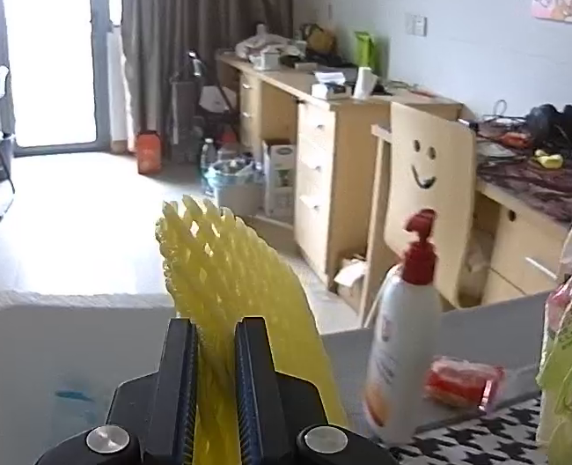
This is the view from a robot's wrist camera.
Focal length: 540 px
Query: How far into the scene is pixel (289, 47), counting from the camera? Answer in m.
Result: 2.854 m
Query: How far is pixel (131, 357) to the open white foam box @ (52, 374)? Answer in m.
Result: 0.054 m
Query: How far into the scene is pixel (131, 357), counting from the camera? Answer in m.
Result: 0.322 m
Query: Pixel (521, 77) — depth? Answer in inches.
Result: 65.7 in
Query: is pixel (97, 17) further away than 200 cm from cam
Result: yes
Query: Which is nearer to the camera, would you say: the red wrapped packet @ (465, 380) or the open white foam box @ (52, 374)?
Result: the open white foam box
